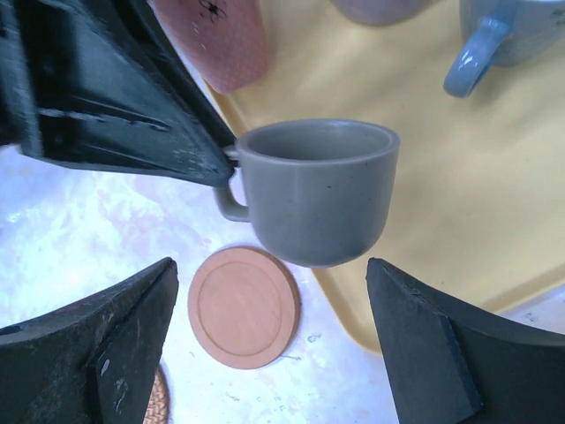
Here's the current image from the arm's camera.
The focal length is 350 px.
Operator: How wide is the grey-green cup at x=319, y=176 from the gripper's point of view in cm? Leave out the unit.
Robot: 5.8
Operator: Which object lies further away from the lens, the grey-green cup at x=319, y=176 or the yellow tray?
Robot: yellow tray
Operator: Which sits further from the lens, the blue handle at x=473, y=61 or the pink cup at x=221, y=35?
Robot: pink cup
